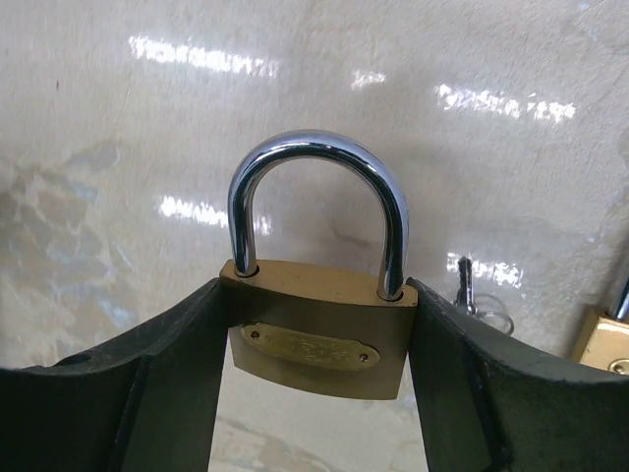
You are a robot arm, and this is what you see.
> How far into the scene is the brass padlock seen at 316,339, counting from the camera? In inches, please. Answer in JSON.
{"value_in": 5.1}
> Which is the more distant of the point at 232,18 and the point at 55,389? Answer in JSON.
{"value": "point at 232,18"}
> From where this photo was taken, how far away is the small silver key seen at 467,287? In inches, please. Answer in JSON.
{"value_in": 7.0}
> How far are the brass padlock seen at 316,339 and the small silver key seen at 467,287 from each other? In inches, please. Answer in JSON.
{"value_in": 3.4}
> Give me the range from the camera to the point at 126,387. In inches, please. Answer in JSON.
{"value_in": 2.6}
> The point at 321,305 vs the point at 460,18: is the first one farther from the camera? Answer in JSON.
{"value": false}
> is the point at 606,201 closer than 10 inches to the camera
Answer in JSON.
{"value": true}
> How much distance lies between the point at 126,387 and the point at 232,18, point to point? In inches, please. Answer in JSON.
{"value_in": 5.9}
